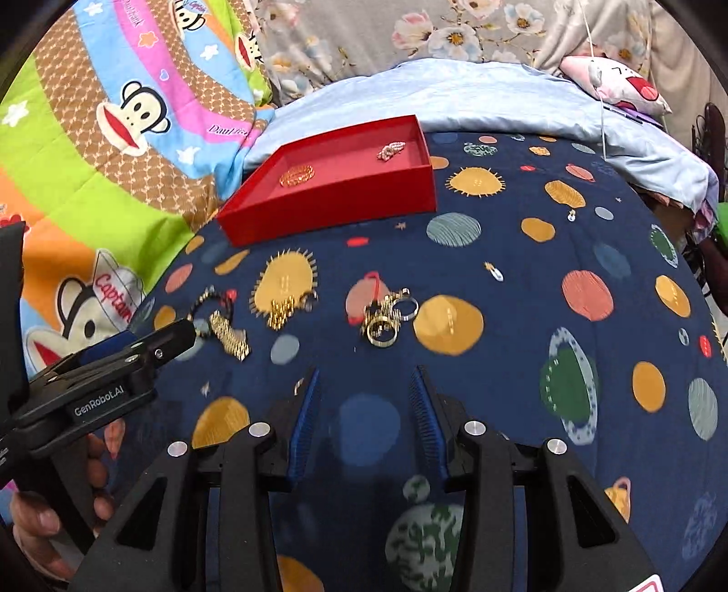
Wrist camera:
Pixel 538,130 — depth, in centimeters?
Its depth is about 35.5 cm.

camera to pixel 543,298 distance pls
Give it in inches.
Approximately 6.8 in.

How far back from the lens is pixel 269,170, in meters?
Close to 0.392 m.

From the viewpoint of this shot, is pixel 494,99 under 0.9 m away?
yes

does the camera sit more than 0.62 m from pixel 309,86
yes

